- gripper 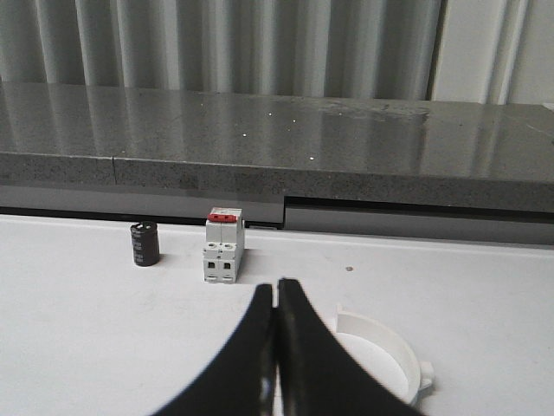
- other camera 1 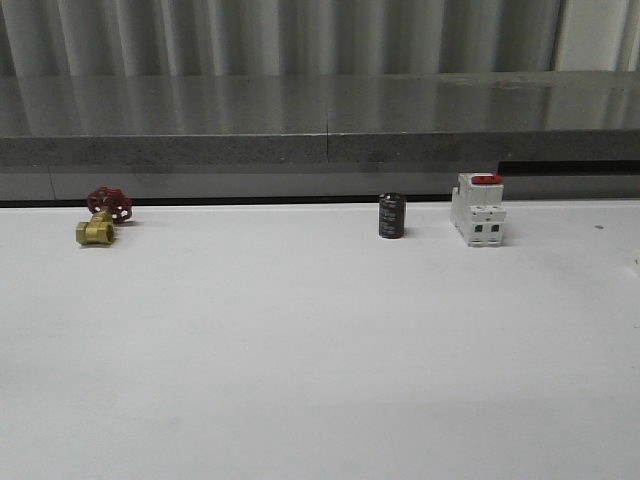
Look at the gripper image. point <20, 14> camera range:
1065 millimeters.
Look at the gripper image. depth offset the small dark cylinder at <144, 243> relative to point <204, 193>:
-95 millimeters.
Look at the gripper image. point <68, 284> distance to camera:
468 millimeters.
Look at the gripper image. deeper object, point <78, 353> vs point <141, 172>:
Point <141, 172>.
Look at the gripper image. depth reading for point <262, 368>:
74 millimeters.
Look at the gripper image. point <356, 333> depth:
404 millimeters.
